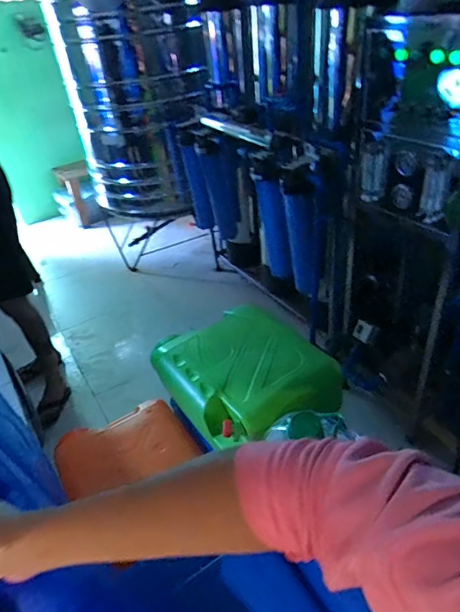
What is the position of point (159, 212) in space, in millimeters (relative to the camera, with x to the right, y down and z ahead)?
(-459, -615, 2883)

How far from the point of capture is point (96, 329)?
243.0 cm

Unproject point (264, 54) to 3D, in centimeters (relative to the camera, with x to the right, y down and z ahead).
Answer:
(14.2, -104.6, 182.8)

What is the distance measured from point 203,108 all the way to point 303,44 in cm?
68.4

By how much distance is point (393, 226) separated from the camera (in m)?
1.447

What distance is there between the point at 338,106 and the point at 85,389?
66.25 inches

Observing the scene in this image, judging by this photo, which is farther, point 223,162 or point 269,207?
point 223,162

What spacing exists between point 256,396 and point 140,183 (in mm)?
2189

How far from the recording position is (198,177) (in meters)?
2.288

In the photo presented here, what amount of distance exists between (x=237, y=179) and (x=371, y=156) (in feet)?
3.388

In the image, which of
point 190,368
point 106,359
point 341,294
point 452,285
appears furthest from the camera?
point 106,359

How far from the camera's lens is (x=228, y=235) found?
251.2 centimetres

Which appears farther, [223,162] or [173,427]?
[223,162]

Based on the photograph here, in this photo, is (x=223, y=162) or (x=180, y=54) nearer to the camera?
(x=223, y=162)

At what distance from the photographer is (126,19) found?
2.377m

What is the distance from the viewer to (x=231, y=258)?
8.942ft

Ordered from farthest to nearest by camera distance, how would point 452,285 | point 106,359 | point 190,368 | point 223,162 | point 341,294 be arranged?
point 106,359 → point 223,162 → point 341,294 → point 452,285 → point 190,368

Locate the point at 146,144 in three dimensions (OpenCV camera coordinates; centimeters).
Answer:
(-50.5, -97.3, 265.4)

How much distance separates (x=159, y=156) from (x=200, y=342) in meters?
1.903

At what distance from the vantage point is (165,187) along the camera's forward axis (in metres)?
2.800

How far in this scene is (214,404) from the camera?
97.8 cm

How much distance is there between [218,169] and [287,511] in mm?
2058

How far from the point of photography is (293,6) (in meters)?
1.671
